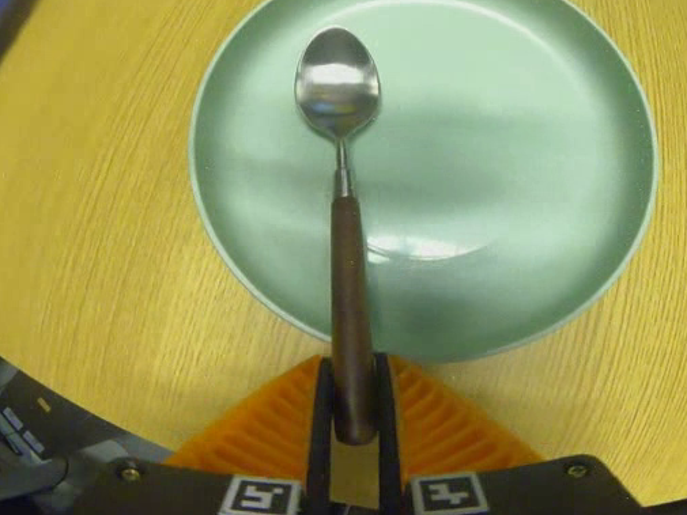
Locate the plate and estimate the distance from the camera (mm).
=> (x=499, y=129), 187 millimetres
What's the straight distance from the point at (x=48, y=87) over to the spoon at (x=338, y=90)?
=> 204 millimetres
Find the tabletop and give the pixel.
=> (x=117, y=158)
